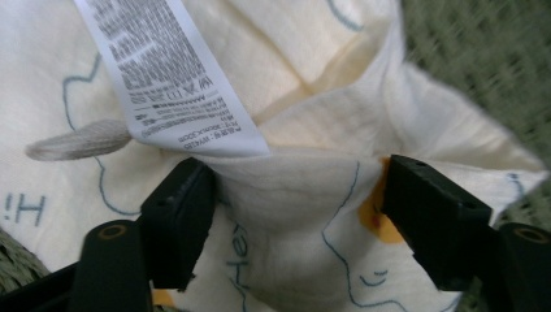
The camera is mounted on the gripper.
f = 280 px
Measured in 3D, the distance from the label seen at (x=176, y=78) to the surface at (x=384, y=200) is 7.9 cm.
Measured in 3D, the distance from the surface at (x=459, y=167) to the surface at (x=239, y=220) is 7.4 cm.
Measured in 3D, the distance from the surface at (x=364, y=142) to the surface at (x=66, y=254) is 11.6 cm.
Measured in 3D, the distance from the surface at (x=473, y=272) to the surface at (x=384, y=191) is 3.3 cm.
The camera is separated from the surface at (x=66, y=254) by 10.5 cm.
The label seen at (x=176, y=78) is at a depth of 8.9 cm.
